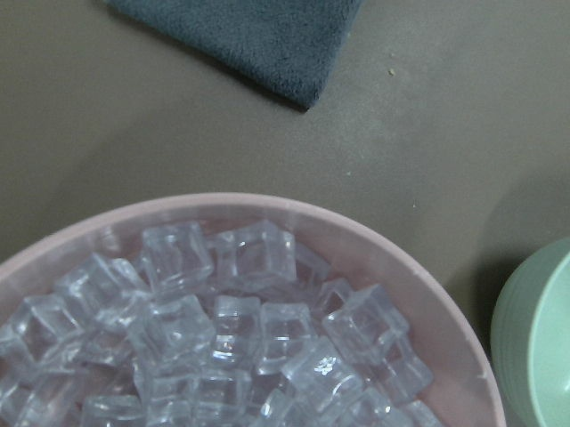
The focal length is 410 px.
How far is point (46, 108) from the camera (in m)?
0.201
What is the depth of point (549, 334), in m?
0.264
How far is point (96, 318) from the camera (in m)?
0.155
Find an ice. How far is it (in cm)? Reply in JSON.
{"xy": [286, 322], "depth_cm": 17.2}
